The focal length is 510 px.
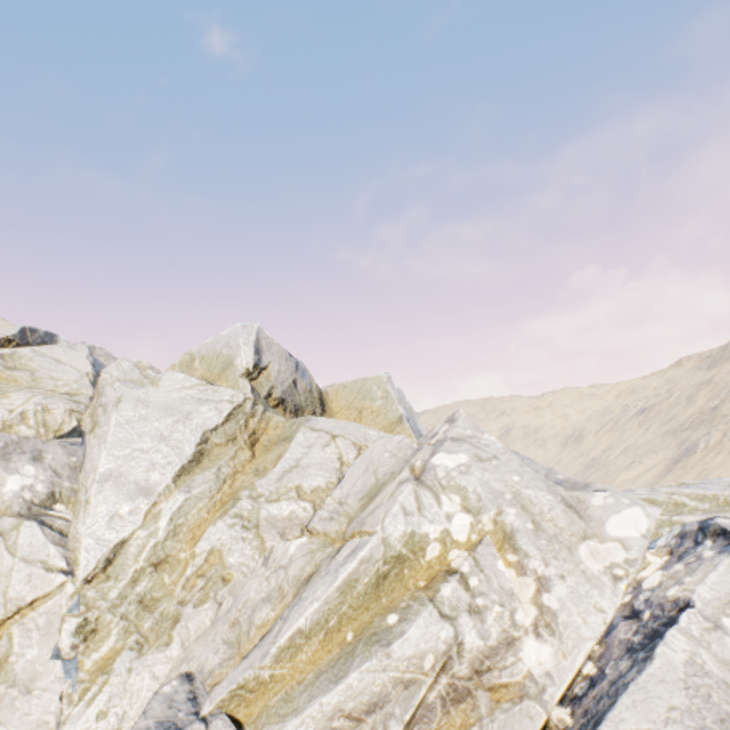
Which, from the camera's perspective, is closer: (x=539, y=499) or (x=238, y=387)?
(x=539, y=499)

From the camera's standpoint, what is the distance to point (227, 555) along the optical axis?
12.7 meters

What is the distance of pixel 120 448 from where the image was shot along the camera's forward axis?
14.5 meters

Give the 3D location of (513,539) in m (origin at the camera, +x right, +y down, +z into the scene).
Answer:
(2.51, 3.05, 8.92)

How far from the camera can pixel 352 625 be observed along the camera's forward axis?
340 inches

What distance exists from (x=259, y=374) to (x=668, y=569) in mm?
13320

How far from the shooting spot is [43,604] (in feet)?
37.3

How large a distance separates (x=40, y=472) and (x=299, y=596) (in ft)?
33.2

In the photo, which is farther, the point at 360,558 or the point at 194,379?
the point at 194,379

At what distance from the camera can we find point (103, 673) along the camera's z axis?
10299mm

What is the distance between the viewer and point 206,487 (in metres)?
14.2

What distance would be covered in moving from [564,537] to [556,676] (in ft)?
7.75

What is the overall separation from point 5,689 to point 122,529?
425 centimetres

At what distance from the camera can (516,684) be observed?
736cm

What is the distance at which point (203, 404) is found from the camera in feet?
53.4

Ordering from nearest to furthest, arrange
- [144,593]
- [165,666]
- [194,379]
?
[165,666]
[144,593]
[194,379]

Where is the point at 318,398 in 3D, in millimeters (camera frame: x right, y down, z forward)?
(-2067, 1525, 21514)

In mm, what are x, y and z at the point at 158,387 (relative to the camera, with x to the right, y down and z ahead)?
(-7035, 814, 16624)

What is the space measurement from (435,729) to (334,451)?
8607 millimetres

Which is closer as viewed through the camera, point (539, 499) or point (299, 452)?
point (539, 499)

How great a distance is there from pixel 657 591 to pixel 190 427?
491 inches

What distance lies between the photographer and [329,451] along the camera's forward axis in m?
15.3

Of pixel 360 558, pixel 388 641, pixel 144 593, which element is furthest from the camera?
pixel 144 593
